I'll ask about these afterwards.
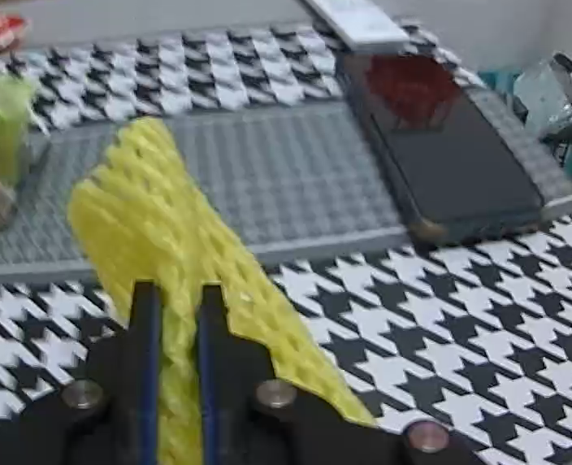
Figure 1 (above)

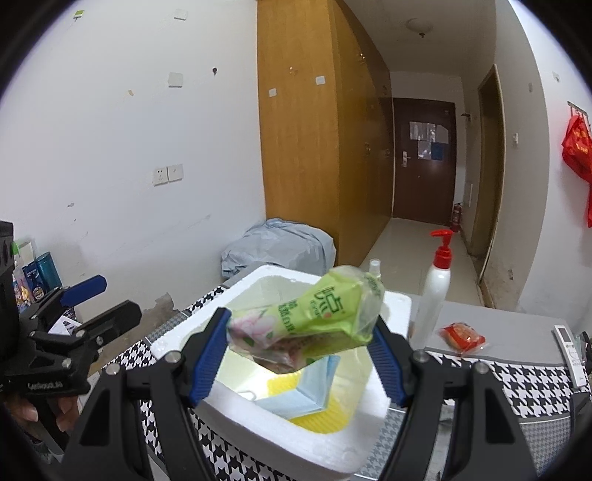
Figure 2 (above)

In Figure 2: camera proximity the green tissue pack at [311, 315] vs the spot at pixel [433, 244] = the green tissue pack at [311, 315]
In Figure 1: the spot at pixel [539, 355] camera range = 185mm
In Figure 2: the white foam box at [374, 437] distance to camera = 86mm
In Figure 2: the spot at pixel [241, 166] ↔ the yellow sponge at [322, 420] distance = 1469mm
